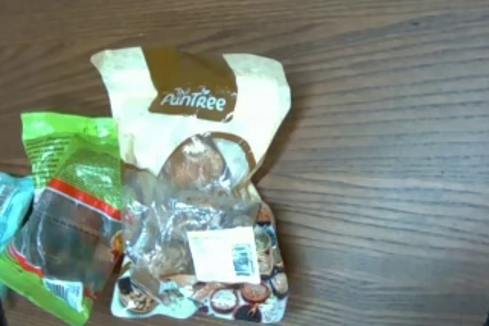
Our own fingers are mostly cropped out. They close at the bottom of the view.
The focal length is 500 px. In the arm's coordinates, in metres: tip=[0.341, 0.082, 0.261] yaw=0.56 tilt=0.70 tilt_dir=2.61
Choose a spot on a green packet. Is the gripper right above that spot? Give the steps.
Green packet: pixel (58, 258)
Where the gripper would land: (385, 250)
Offset right in the image ~ -0.249 m
Offset up in the image ~ -0.010 m
Image right, in the arm's axes = (cos(yaw), sin(yaw)) = (cos(0.56), sin(0.56)) = (0.847, 0.531)
Image up, in the arm's axes = (-sin(yaw), cos(yaw)) = (-0.531, 0.847)
Move = offset right * image right + offset up * image up = -0.249 * (0.847, 0.531) + (-0.010) * (-0.531, 0.847) = (-0.206, -0.141) m
New position = tip + move = (0.341, 0.082) + (-0.206, -0.141) = (0.135, -0.059) m
Length of the move = sqrt((-0.206)**2 + (-0.141)**2) = 0.250 m
Lined up (within 0.02 m)? 0.250 >= 0.02, so no
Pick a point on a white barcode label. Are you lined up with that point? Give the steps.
White barcode label: pixel (221, 249)
Where the gripper would land: (385, 250)
Offset right in the image ~ -0.108 m
Offset up in the image ~ 0.001 m
Image right, in the arm's axes = (cos(yaw), sin(yaw)) = (cos(0.56), sin(0.56)) = (0.847, 0.531)
Image up, in the arm's axes = (-sin(yaw), cos(yaw)) = (-0.531, 0.847)
Move = offset right * image right + offset up * image up = -0.108 * (0.847, 0.531) + 0.001 * (-0.531, 0.847) = (-0.092, -0.057) m
New position = tip + move = (0.341, 0.082) + (-0.092, -0.057) = (0.249, 0.025) m
Length of the move = sqrt((-0.092)**2 + (-0.057)**2) = 0.108 m
Lined up (within 0.02 m)? 0.108 >= 0.02, so no
